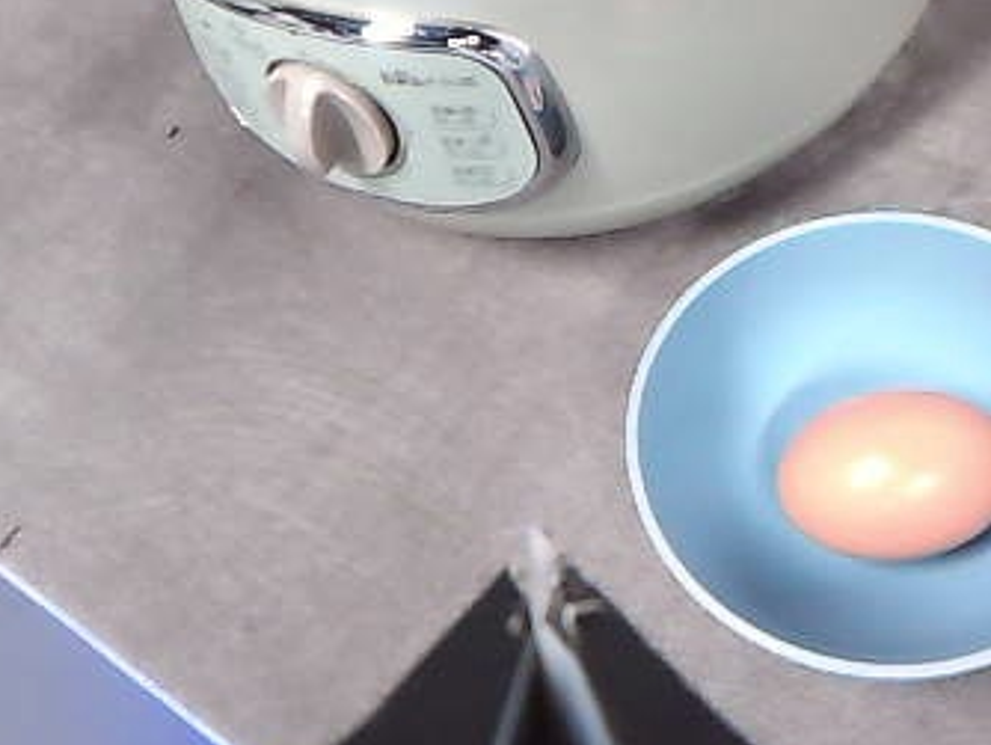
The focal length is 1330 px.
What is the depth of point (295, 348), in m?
0.434
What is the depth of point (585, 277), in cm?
42.4
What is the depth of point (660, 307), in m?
0.413
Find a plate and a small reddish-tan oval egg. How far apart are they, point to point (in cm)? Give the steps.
Plate: at (713, 491), depth: about 35.3 cm
Small reddish-tan oval egg: at (897, 473), depth: about 33.2 cm
Offset in the image plane: about 4.3 cm
Depth offset = 35.3 - 33.2 = 2.1 cm
Straight-line distance = sqrt(offset in the image plane^2 + depth offset^2) = sqrt(4.3^2 + 2.1^2) = 4.8 cm
